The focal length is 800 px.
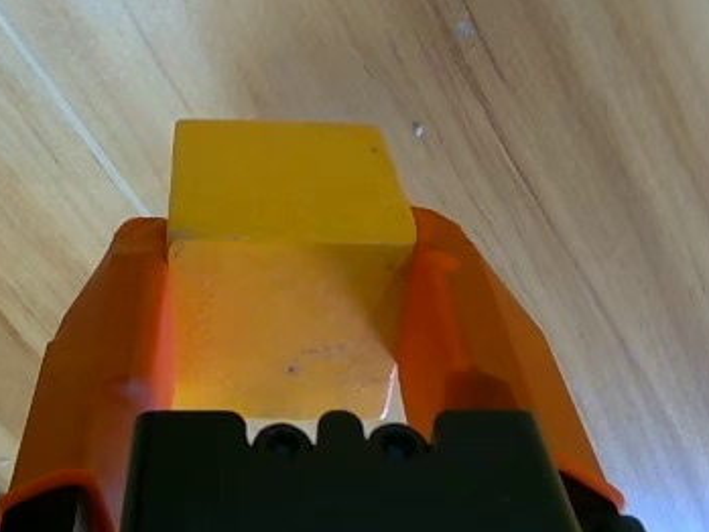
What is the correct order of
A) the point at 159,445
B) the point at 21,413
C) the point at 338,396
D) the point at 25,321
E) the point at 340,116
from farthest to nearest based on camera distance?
the point at 21,413
the point at 25,321
the point at 340,116
the point at 338,396
the point at 159,445

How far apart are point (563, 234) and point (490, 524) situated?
17.3cm

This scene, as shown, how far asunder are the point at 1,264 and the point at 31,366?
0.039 meters

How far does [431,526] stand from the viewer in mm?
75

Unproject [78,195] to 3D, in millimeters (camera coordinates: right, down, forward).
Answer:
(-78, -20, 217)

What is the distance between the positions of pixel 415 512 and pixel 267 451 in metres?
0.015

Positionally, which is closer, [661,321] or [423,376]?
[423,376]

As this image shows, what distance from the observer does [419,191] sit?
0.745ft

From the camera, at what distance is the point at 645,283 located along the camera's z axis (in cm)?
25.1

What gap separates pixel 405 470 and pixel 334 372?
62 millimetres

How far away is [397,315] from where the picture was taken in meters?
0.133

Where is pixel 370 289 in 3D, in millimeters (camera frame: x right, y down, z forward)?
(2, 4, 129)

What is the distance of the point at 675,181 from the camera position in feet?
0.762

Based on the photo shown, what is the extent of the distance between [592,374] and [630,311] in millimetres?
26

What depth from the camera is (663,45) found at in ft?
0.687

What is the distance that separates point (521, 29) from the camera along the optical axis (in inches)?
8.00

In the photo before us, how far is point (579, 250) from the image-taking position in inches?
9.55

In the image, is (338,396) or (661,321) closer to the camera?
(338,396)

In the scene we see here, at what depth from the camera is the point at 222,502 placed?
74 mm

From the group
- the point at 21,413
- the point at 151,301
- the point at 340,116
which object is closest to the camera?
the point at 151,301

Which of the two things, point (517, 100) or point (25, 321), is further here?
point (25, 321)

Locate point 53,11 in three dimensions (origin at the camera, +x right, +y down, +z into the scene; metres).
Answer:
(-0.076, -0.064, 0.188)

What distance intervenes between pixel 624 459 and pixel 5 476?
0.708 feet
